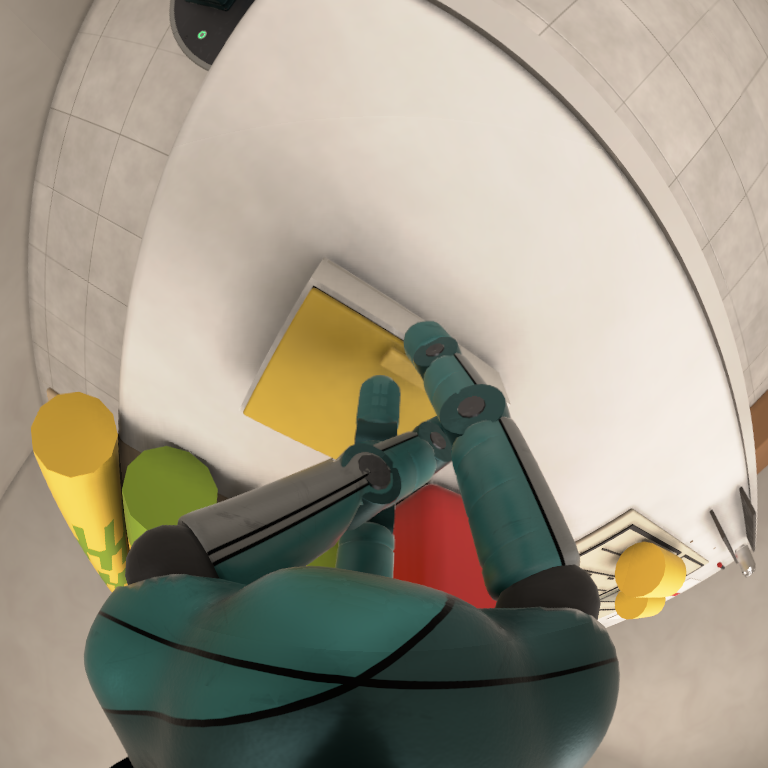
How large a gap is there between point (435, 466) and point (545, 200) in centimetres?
16.2

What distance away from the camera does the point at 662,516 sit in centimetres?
40.1

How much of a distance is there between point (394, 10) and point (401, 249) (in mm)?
144

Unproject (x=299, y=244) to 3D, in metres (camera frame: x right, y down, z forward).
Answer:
(-0.050, -0.083, 0.186)

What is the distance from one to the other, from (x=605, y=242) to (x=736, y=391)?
27.5 cm

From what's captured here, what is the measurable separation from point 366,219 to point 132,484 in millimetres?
302

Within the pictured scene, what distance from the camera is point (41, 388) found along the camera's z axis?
4.343ft

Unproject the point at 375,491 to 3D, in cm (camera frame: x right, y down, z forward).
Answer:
(-0.2, 2.6, 8.0)

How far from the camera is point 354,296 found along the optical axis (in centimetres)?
17.1

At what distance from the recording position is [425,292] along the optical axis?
0.203 m

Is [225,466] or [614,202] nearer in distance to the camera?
[614,202]

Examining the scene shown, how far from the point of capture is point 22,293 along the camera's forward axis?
2.944 ft

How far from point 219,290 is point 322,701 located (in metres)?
0.232

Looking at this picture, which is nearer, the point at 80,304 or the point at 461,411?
the point at 461,411

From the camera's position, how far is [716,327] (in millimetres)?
192

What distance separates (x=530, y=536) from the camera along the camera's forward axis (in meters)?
0.053

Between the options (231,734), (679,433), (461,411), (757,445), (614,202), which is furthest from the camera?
(757,445)

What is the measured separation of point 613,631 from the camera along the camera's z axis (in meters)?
1.894

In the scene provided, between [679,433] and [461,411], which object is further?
[679,433]

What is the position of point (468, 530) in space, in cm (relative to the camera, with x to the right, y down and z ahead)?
(7.9, 13.7, 29.2)

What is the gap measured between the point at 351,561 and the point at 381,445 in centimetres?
4.2

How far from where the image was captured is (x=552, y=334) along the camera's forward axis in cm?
21.6

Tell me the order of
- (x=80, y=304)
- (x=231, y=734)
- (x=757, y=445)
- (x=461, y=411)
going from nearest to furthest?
(x=231, y=734), (x=461, y=411), (x=80, y=304), (x=757, y=445)
